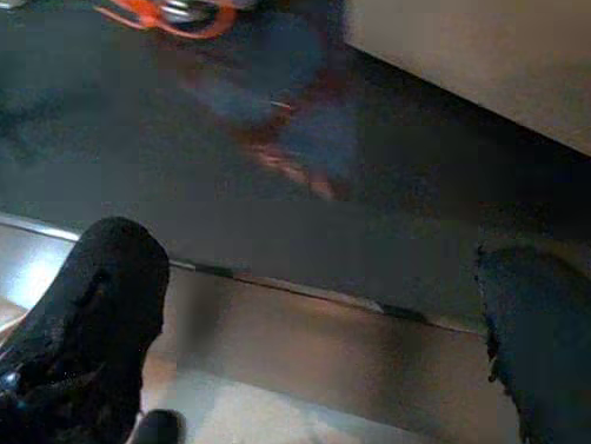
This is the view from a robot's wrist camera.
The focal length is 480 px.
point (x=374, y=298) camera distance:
16cm
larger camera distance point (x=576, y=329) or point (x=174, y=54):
Point (x=174, y=54)
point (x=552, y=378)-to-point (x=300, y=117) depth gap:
11cm
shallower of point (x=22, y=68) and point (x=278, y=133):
Point (x=278, y=133)
